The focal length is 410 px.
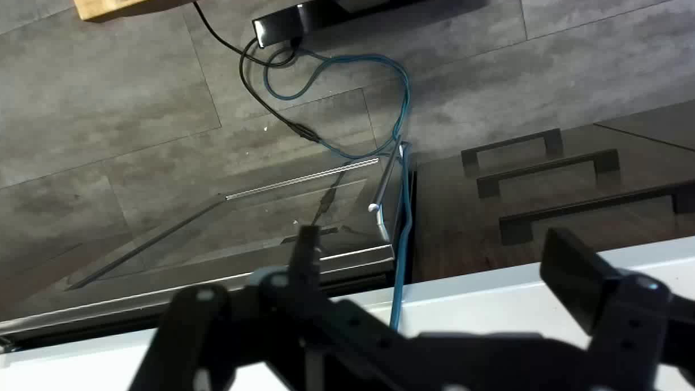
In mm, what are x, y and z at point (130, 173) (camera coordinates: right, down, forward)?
(-658, -66, 1267)

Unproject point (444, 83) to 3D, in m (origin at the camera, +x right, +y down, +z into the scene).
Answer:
(0.241, -0.278, 1.031)

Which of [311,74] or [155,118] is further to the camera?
[155,118]

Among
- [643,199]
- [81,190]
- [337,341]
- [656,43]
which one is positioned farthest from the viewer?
[81,190]

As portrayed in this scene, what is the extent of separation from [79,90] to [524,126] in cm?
123.7

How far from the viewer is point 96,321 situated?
517mm

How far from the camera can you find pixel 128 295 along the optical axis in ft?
1.68

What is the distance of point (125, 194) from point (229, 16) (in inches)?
24.95

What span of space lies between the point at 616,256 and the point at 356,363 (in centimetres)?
37.9

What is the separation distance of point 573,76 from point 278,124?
748 millimetres

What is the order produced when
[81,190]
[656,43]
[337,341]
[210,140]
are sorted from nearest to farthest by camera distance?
1. [337,341]
2. [656,43]
3. [210,140]
4. [81,190]

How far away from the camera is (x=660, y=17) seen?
0.93 meters

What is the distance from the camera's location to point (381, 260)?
1.461 ft

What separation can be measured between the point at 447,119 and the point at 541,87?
0.23 m

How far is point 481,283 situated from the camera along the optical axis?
15.52 inches

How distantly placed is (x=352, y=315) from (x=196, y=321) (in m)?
0.04

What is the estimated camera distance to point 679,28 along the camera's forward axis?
92.4cm

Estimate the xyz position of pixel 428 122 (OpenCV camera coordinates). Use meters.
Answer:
(0.206, -0.186, 1.059)

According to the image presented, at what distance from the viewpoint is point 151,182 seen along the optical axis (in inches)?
49.66

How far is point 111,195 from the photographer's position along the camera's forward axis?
129.8 centimetres

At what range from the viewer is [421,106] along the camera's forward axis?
1052 mm

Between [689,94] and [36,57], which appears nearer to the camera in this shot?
[689,94]

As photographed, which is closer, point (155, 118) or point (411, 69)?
point (411, 69)
